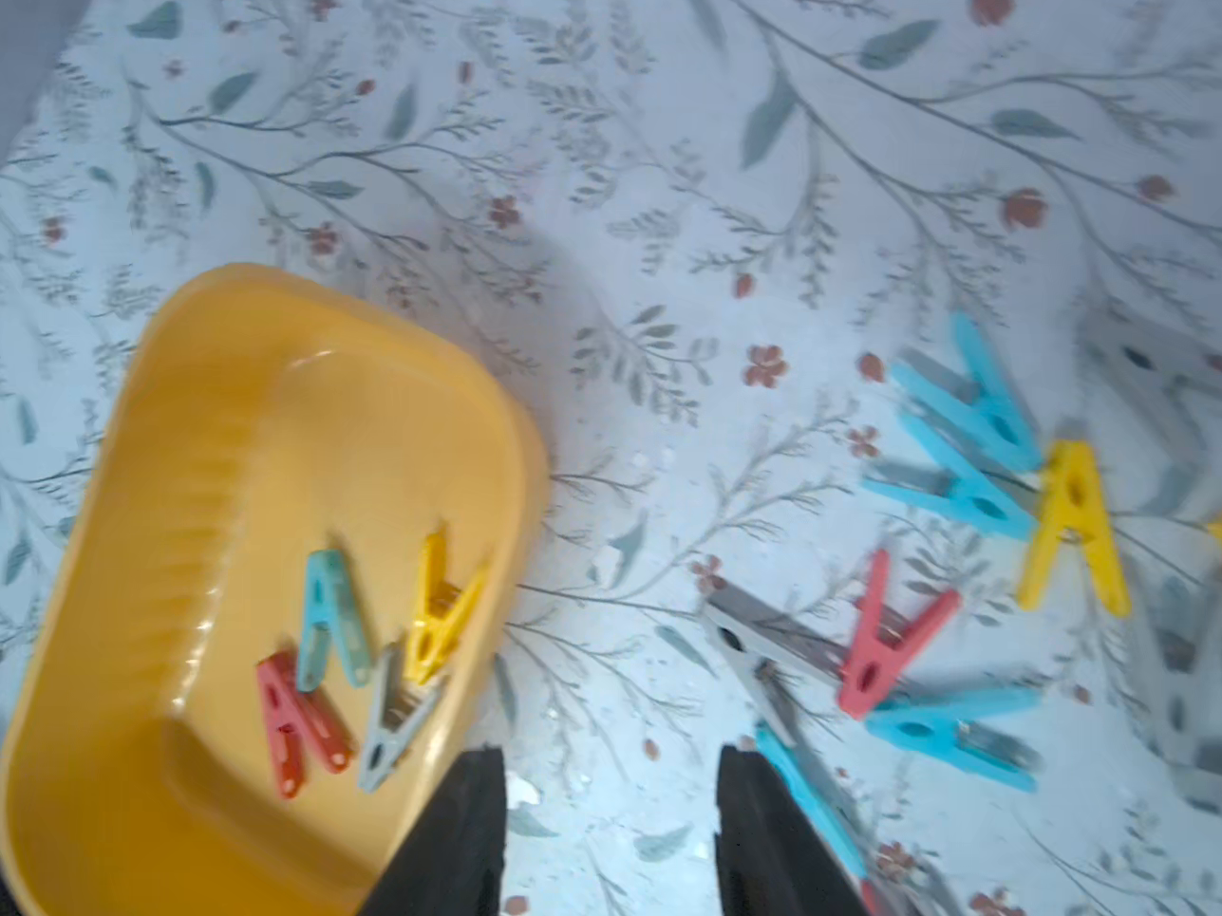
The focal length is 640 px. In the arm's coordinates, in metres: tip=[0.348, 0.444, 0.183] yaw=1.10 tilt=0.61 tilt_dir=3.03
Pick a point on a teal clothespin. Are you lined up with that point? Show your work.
Teal clothespin: pixel (929, 726)
Where the gripper would land if lowered straight down: (705, 616)
Gap right in the picture ≈ 0.077 m
Gap up in the picture ≈ -0.032 m
Picture right, in the arm's axes = (cos(yaw), sin(yaw)) = (cos(1.10), sin(1.10)) = (0.454, 0.891)
Picture up, in the arm's axes = (-sin(yaw), cos(yaw)) = (-0.891, 0.454)
Move = gap right * picture right + gap up * picture up = 0.077 * (0.454, 0.891) + (-0.032) * (-0.891, 0.454) = (0.063, 0.054) m
Goal = tip + move = (0.348, 0.444) + (0.063, 0.054) = (0.411, 0.498) m
Length of the move = sqrt(0.063^2 + 0.054^2) = 0.083 m
Lined up (within 0.02 m)? 0.083 >= 0.02, so no
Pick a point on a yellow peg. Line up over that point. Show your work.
Yellow peg: pixel (441, 607)
Where the gripper would land if lowered straight down: (705, 616)
Gap right in the picture ≈ -0.110 m
Gap up in the picture ≈ -0.001 m
Picture right, in the arm's axes = (cos(yaw), sin(yaw)) = (cos(1.10), sin(1.10)) = (0.454, 0.891)
Picture up, in the arm's axes = (-sin(yaw), cos(yaw)) = (-0.891, 0.454)
Move = gap right * picture right + gap up * picture up = -0.110 * (0.454, 0.891) + (-0.001) * (-0.891, 0.454) = (-0.049, -0.098) m
Goal = tip + move = (0.348, 0.444) + (-0.049, -0.098) = (0.299, 0.346) m
Length of the move = sqrt((-0.049)^2 + (-0.098)^2) = 0.110 m
Already lined up (within 0.02 m)? 0.110 >= 0.02, so no
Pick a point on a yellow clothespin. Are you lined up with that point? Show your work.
Yellow clothespin: pixel (1074, 508)
Where the gripper would land if lowered straight down: (705, 616)
Gap right in the picture ≈ 0.124 m
Gap up in the picture ≈ 0.038 m
Picture right, in the arm's axes = (cos(yaw), sin(yaw)) = (cos(1.10), sin(1.10)) = (0.454, 0.891)
Picture up, in the arm's axes = (-sin(yaw), cos(yaw)) = (-0.891, 0.454)
Move = gap right * picture right + gap up * picture up = 0.124 * (0.454, 0.891) + 0.038 * (-0.891, 0.454) = (0.022, 0.128) m
Goal = tip + move = (0.348, 0.444) + (0.022, 0.128) = (0.370, 0.572) m
Length of the move = sqrt(0.022^2 + 0.128^2) = 0.130 m
Lined up (within 0.02 m)? 0.130 >= 0.02, so no
